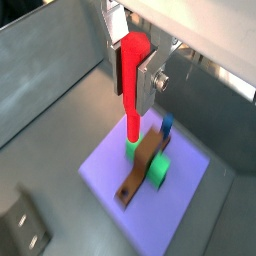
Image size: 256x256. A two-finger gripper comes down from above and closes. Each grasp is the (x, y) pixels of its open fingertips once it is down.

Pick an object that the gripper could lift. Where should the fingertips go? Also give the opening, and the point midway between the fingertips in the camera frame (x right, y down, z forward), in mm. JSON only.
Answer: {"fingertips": [[130, 151], [164, 187]], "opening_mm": 89, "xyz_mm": [46, 64, 325]}

